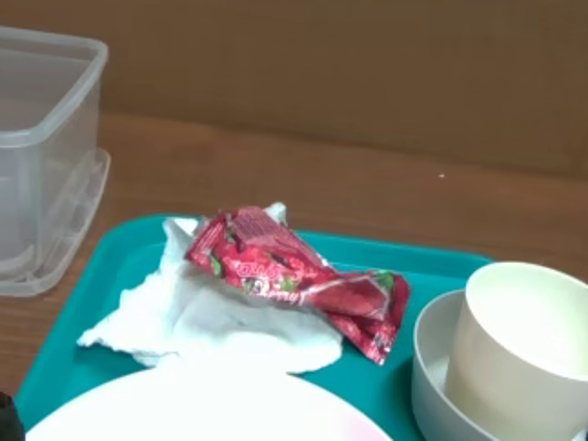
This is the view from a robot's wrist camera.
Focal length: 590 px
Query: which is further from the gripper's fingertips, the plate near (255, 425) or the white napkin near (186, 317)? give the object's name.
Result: the white napkin
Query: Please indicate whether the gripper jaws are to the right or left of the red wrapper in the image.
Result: right
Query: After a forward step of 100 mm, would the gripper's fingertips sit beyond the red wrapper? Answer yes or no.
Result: no
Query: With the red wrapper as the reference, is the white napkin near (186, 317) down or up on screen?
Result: down
